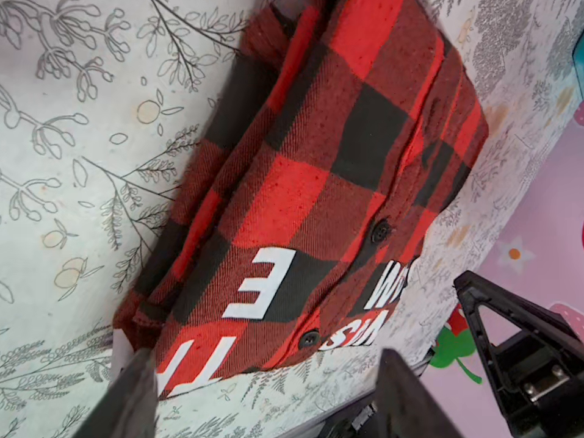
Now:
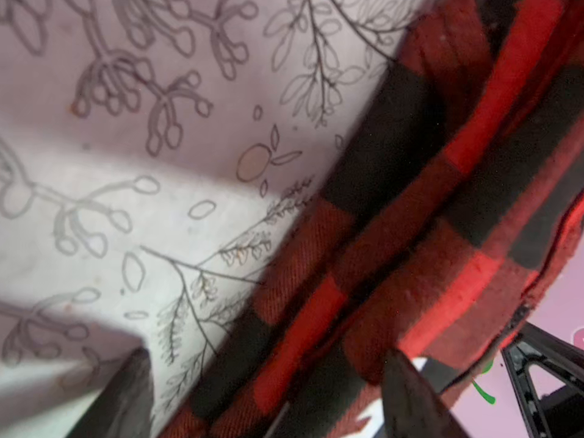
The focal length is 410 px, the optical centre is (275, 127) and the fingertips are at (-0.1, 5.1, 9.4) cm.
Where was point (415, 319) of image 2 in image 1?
[262, 207]
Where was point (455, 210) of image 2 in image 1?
[270, 134]
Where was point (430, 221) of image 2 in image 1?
[259, 143]
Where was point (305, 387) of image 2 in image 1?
[199, 258]
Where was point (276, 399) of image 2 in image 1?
[184, 269]
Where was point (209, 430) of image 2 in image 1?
[146, 299]
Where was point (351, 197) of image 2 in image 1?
[223, 137]
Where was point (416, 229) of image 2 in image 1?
[254, 149]
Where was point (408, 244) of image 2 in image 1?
[250, 159]
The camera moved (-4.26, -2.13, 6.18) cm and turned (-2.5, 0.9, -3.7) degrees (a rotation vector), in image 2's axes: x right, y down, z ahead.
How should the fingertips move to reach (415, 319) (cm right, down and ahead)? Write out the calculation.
Match in image 1: (262, 207)
Lens distortion: small
Without the rotation = (262, 207) rotated by (2.5, -0.9, 3.7) degrees = (251, 187)
Disparity in x = 251 - 415 = -164 px
Pixels from centre = 251 - 275 = -24 px
Depth = (focal length * move right - pixels from centre * move ahead) / disparity = (410 * (-4.26) - (-24) * 6.18) / (-164) = (-1746.6 - (-148.32)) / (-164) = -1598.28 / (-164) = 9.7 cm
Right of the camera ≈ 3.4 cm
Down from the camera ≈ 4.3 cm
From the fingertips = (right, down, depth) - fingertips = (3.4, 4.3, 9.7) - (-0.1, 5.1, 9.4) = (3.5, -0.8, 0.3) cm
Would the fingertips close on that exact spot? maybe
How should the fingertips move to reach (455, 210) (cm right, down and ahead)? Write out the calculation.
Match in image 1: (270, 134)
Lens distortion: small
Without the rotation = (270, 134) rotated by (2.5, -0.9, 3.7) degrees = (264, 116)
Disparity in x = 264 - 455 = -191 px
Pixels from centre = 264 - 275 = -11 px
Depth = (focal length * move right - pixels from centre * move ahead) / disparity = (410 * (-4.26) - (-11) * 6.18) / (-191) = (-1746.6 - (-67.98)) / (-191) = -1678.62 / (-191) = 8.8 cm
Right of the camera = (x - centre x) * depth / focal length = (455 - 275) * 8.8 / 410 = 3.9 cm
Down from the camera = (y - centre y) * depth / focal length = (210 - 127) * 8.8 / 410 = 1.8 cm
From the fingertips = (right, down, depth) - fingertips = (3.9, 1.8, 8.8) - (-0.1, 5.1, 9.4) = (4.0, -3.3, -0.6) cm
Would the fingertips close on that exact spot? no
